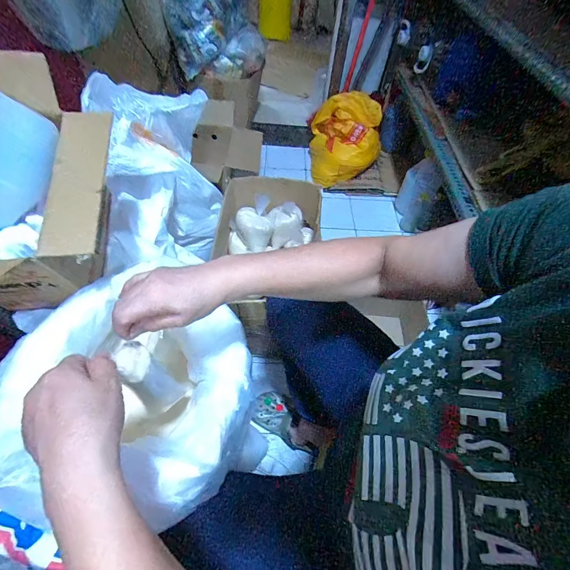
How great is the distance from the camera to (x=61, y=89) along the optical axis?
2.151ft

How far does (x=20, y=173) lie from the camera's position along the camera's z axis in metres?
0.463

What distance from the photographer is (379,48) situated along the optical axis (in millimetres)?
1354

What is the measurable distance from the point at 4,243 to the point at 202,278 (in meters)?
0.361

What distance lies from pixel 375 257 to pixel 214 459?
0.309 meters

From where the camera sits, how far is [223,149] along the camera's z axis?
1.485 metres

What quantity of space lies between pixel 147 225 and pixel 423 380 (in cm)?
64.9

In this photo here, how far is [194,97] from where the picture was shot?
725 mm

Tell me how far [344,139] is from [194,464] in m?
1.401

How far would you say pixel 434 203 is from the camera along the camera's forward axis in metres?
1.220

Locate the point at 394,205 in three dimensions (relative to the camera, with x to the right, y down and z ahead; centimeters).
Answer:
(50.1, -36.3, 144.9)

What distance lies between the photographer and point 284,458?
419 mm

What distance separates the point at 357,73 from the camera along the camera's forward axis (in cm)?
164.4

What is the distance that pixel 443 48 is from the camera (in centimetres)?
107.5

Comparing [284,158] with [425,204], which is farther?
[284,158]

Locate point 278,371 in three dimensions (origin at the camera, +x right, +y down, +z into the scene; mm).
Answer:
(-11, 137, 501)

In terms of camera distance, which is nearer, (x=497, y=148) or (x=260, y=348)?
(x=260, y=348)

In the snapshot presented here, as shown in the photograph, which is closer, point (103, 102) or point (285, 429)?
point (285, 429)

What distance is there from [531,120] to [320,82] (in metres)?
1.257

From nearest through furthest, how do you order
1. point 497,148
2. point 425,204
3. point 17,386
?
point 17,386 → point 497,148 → point 425,204

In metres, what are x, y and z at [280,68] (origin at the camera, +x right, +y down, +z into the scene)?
(-0.031, -1.437, 2.092)

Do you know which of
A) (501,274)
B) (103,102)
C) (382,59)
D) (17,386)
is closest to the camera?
(501,274)

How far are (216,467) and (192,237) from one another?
665mm
